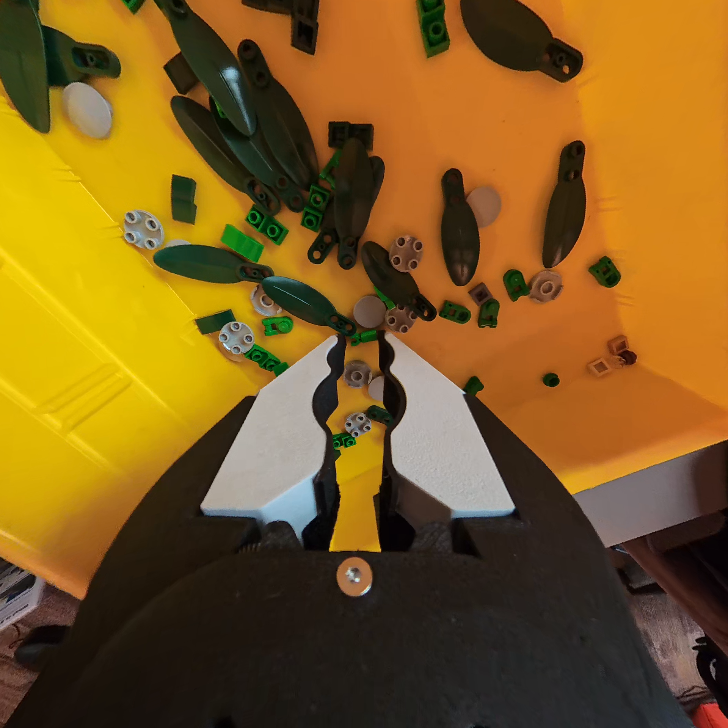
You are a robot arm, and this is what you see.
Input: distance camera the surface at (598, 237)
(in millimetres)
Output: 137
Input: Give the 3D distance separating the surface at (472, 190) and the surface at (157, 436). (in millimetres)
Output: 155
Input: Is the surface at (302, 665) nearer to the camera than the surface at (472, 190), or the other way round?
Output: surface at (302, 665)
Input: Is the surface at (287, 265) nearer to the camera than the surface at (157, 436), or the other way round?
Output: surface at (157, 436)
